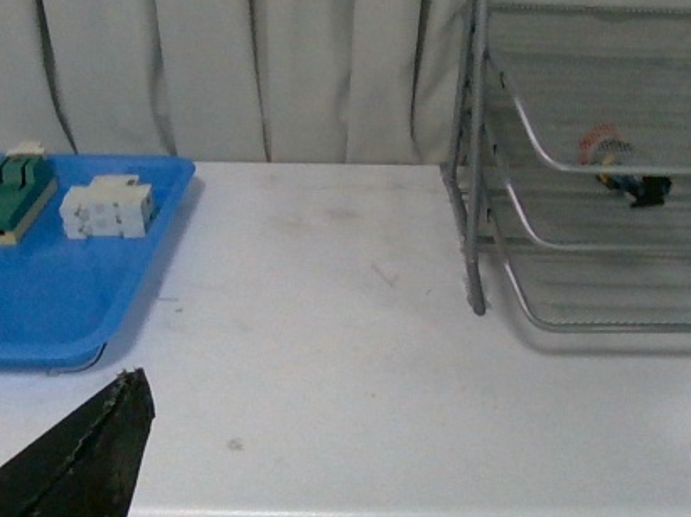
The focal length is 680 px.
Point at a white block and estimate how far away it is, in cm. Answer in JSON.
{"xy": [108, 206], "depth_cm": 59.8}
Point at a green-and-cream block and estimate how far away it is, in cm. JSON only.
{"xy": [7, 197], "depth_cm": 62.9}
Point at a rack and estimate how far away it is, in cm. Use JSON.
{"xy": [487, 162], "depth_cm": 55.0}
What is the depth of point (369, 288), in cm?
56.2
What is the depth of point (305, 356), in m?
0.489
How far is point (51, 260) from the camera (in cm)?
59.3
